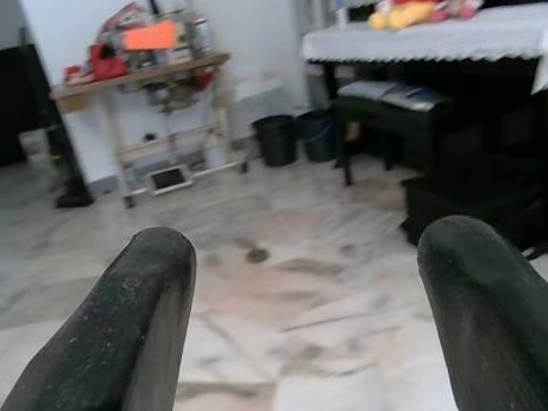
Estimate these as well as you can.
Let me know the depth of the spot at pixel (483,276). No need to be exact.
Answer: 8 centimeters
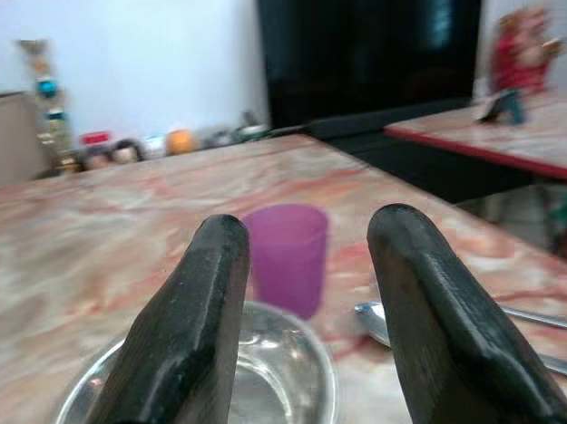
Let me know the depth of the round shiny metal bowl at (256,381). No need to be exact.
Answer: 23 centimeters
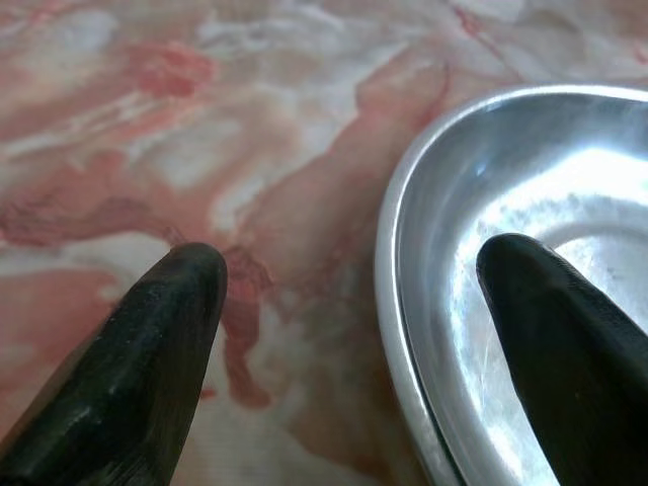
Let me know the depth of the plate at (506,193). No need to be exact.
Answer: 15 centimeters
